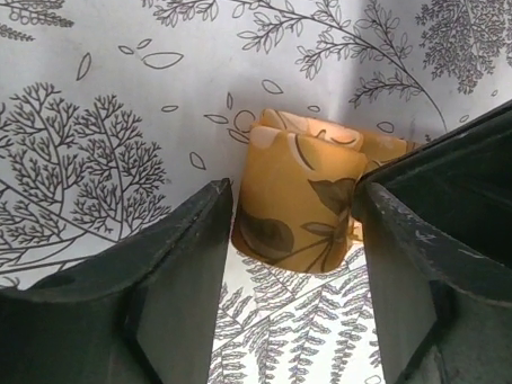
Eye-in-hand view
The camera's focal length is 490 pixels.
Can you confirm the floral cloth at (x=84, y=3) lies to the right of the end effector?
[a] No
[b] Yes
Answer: a
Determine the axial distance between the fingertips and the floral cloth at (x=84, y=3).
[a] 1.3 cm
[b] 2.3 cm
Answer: b
